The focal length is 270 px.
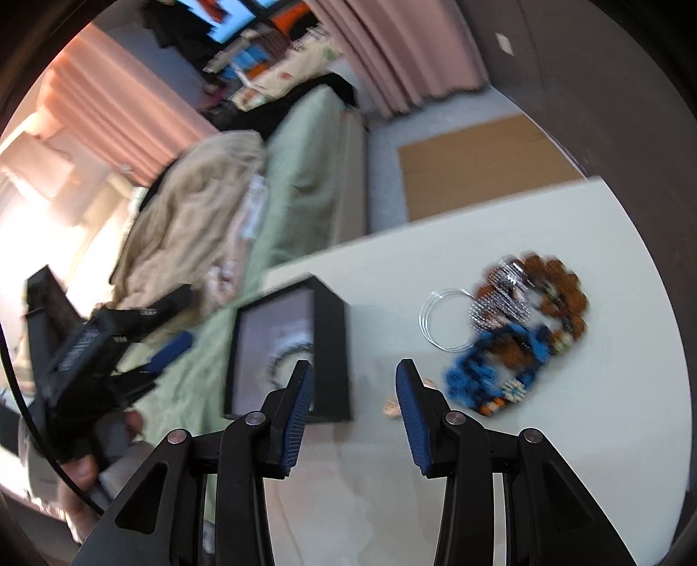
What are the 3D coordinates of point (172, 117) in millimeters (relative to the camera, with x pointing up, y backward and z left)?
(1213, -1173, 1205)

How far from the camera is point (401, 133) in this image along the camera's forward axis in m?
1.20

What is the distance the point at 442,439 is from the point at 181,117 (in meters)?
2.02

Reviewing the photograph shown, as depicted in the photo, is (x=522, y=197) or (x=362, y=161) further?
(x=362, y=161)

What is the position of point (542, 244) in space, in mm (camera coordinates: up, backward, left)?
(46, -180, -159)

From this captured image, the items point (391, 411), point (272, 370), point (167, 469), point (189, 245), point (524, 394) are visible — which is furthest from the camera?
point (189, 245)

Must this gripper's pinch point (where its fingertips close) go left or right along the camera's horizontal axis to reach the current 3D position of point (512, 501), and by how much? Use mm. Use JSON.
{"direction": "right", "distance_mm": 41}

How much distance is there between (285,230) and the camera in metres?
0.45

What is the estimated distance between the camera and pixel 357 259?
0.28 meters

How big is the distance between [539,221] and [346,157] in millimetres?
777

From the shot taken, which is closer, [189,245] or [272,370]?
[272,370]

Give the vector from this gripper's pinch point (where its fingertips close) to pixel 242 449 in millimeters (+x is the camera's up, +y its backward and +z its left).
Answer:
(-3, 71, 30)

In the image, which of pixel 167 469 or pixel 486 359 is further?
pixel 486 359

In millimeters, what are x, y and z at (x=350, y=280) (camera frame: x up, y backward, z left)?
(20, -275, 2)

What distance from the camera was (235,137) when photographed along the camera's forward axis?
0.58 m

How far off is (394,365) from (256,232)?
0.37 m

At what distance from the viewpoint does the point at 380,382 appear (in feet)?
0.68

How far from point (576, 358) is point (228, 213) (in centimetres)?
57.6

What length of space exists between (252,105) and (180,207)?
89.7 cm

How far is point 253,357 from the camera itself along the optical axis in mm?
257

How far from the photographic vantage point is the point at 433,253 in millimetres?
237

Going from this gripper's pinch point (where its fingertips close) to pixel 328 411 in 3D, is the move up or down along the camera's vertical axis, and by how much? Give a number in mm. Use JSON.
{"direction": "down", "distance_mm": 43}

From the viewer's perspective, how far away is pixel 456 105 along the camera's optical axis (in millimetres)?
1098

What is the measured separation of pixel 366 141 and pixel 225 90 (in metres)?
1.57

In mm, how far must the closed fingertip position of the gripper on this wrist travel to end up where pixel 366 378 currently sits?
92

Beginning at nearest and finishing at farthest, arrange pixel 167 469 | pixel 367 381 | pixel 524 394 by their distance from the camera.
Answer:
pixel 167 469 → pixel 524 394 → pixel 367 381

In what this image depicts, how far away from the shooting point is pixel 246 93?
1204 mm
